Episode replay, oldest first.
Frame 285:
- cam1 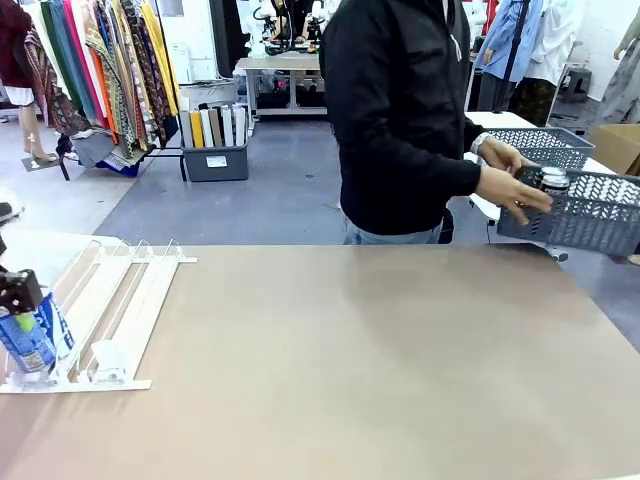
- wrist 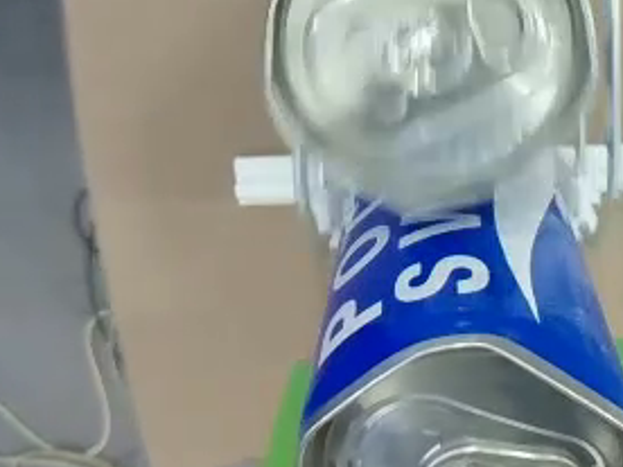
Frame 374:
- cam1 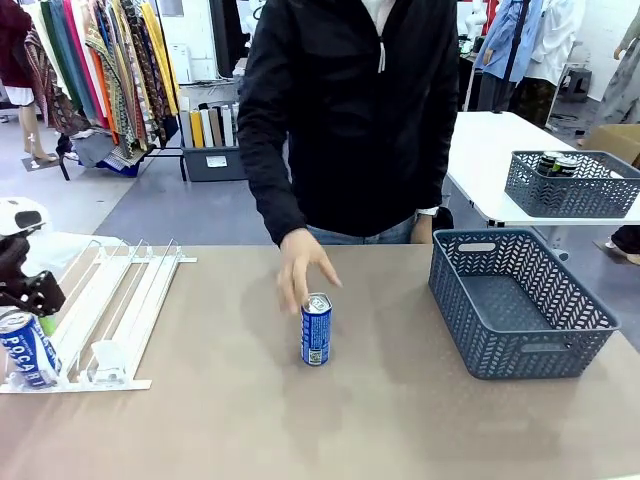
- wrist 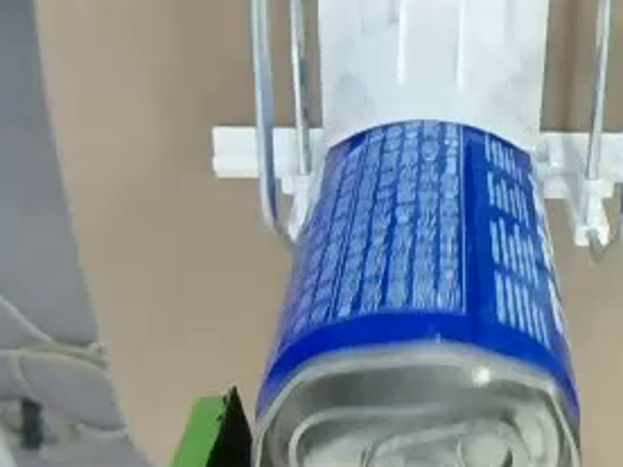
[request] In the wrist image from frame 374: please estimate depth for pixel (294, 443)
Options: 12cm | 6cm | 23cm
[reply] 12cm
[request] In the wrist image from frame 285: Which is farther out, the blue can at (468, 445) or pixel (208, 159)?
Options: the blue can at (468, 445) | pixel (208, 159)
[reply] pixel (208, 159)
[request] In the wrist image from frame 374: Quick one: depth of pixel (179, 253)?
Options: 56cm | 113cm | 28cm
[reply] 28cm
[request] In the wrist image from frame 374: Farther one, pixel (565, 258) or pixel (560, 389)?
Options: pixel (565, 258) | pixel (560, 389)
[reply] pixel (565, 258)
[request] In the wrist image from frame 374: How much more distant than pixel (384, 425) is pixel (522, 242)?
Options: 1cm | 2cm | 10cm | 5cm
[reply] 2cm
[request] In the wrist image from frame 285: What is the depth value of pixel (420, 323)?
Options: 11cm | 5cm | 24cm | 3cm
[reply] 11cm
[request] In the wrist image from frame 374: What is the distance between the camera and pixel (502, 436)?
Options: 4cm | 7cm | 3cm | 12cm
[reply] 12cm
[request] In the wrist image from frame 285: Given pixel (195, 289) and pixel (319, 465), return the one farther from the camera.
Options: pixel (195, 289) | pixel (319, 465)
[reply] pixel (195, 289)
